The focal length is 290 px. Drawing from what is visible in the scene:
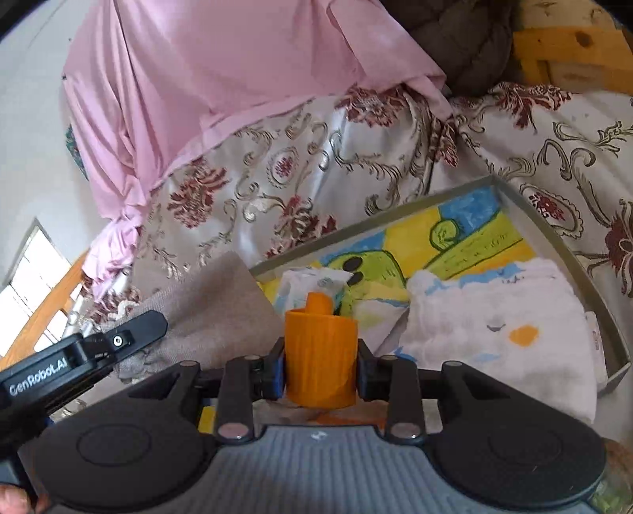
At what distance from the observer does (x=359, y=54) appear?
45.2cm

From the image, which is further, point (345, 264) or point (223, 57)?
point (223, 57)

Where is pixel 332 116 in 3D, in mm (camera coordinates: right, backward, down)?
(20, -427, -259)

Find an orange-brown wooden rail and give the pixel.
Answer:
(52, 312)

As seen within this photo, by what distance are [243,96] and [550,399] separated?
2.898 ft

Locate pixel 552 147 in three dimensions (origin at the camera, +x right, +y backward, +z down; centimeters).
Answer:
(23.7, -20.7, -13.1)

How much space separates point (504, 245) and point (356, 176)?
0.752 ft

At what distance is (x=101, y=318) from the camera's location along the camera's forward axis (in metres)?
0.444

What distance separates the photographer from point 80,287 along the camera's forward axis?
576 mm

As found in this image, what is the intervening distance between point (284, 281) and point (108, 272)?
0.563m

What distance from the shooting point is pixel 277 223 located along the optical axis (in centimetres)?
41.8

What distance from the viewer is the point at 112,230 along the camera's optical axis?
2.221 ft

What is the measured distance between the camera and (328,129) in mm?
416

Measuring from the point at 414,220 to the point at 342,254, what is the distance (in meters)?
0.094

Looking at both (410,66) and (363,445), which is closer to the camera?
(363,445)

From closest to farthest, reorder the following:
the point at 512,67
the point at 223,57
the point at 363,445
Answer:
1. the point at 363,445
2. the point at 512,67
3. the point at 223,57

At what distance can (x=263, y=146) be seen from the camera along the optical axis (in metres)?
0.494

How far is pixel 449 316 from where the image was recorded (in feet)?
0.497
